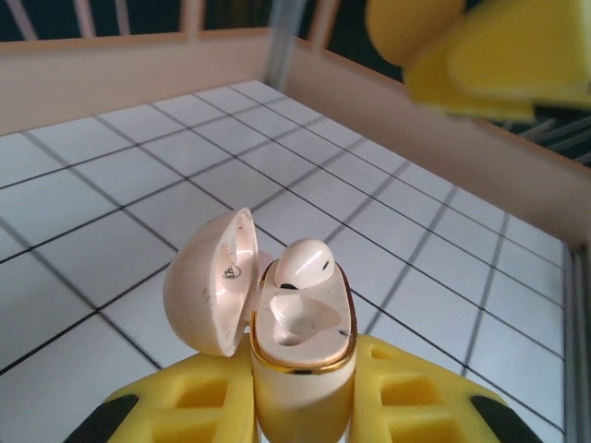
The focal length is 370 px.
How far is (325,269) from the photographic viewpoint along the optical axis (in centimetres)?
9.5

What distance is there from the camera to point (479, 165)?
0.709m

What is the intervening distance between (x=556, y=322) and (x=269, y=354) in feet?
1.740

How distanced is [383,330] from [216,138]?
393mm

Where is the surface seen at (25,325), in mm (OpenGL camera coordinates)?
(-217, -82, -292)

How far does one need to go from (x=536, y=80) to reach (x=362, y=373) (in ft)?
0.326

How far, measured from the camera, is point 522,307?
467 millimetres

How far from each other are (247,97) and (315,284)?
720 mm

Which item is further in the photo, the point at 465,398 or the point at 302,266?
the point at 302,266

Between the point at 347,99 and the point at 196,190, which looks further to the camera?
the point at 347,99

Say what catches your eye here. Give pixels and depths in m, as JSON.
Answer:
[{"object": "open charging case", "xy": [300, 382], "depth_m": 0.066}]

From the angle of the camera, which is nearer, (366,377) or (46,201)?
(366,377)

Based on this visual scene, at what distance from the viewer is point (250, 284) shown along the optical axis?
0.096 meters

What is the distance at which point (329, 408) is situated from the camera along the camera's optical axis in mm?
70

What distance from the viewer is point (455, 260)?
1.664 feet

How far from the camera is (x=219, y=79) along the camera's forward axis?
0.742 metres

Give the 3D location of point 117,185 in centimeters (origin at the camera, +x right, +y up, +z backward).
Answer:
(-21.6, 4.7, -44.7)

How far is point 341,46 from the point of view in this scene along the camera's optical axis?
762 mm
